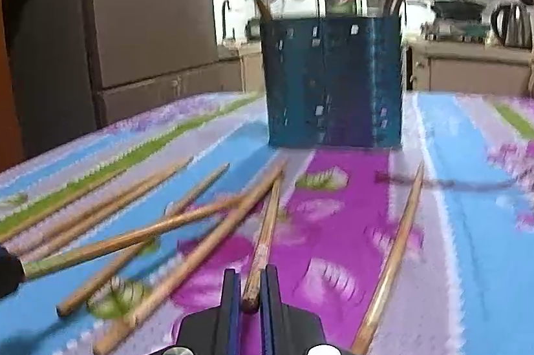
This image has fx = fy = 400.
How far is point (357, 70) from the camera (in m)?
0.365
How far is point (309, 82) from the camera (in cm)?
38.8
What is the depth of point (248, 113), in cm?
62.6
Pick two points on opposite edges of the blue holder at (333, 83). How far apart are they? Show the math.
Real size ≈ 14.4 cm
Edge pixels: (264, 87), (402, 76)
Size in the image = √((402 - 264)² + (87 - 76)²) = 138 px
